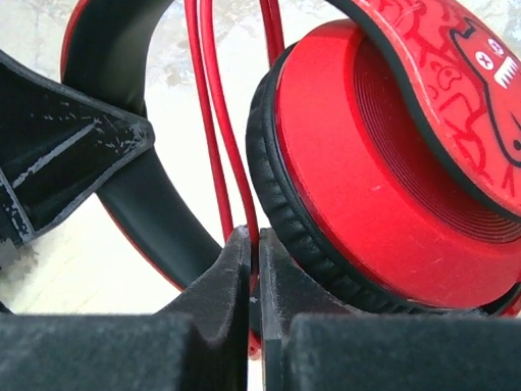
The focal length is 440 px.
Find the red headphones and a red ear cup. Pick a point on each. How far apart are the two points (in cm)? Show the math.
Red headphones: at (412, 157), depth ≈ 10.6 cm
Red ear cup: at (406, 247), depth ≈ 10.2 cm
Offset in the image plane ≈ 2.1 cm
Depth offset = 10.6 − 10.2 = 0.4 cm
Distance = √(offset in the image plane² + depth offset²) = √(2.1² + 0.4²) = 2.1 cm
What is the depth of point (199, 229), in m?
0.22
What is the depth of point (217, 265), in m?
0.11
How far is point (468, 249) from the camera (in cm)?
10.3
